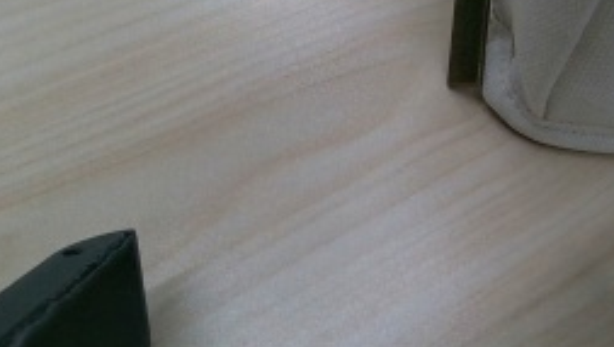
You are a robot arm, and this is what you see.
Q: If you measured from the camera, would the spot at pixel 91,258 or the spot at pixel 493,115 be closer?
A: spot at pixel 91,258
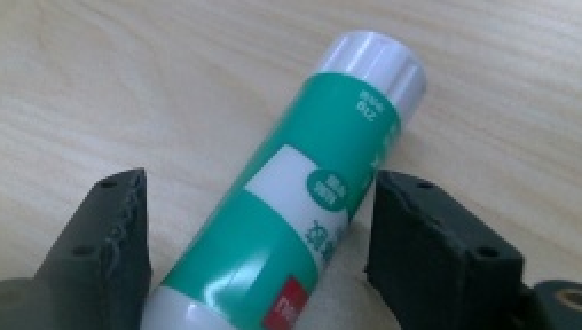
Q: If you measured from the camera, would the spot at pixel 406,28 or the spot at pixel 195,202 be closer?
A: spot at pixel 195,202
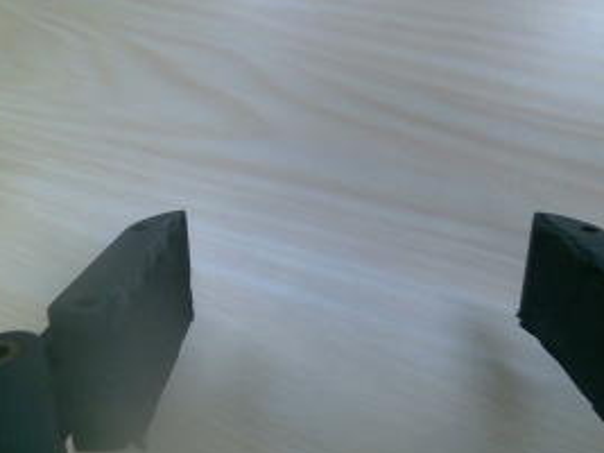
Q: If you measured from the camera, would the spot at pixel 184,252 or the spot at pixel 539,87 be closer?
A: spot at pixel 184,252
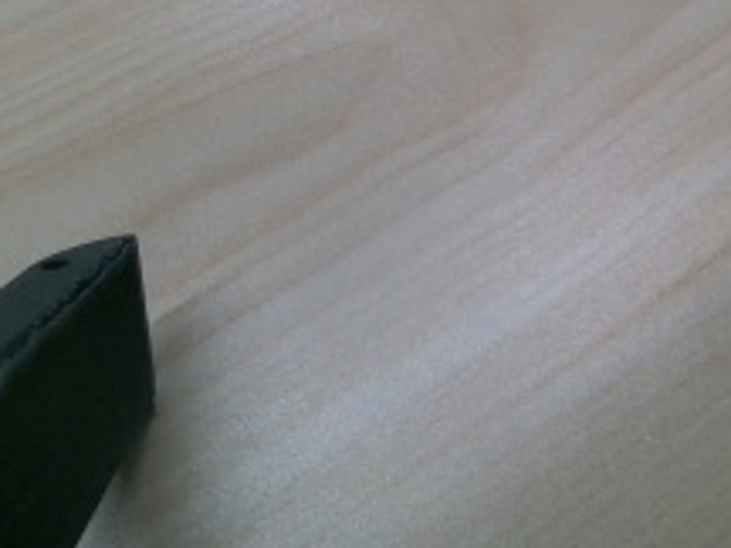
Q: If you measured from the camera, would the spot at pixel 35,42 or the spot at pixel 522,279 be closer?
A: spot at pixel 522,279
